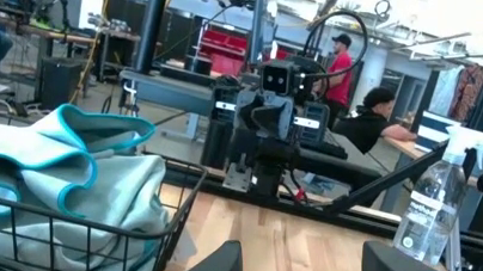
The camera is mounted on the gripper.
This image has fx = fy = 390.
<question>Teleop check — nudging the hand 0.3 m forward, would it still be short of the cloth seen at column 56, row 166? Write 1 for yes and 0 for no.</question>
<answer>0</answer>
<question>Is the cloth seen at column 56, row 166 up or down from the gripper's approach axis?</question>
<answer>down</answer>
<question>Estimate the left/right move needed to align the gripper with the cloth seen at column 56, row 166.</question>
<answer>left by 20.5 cm</answer>
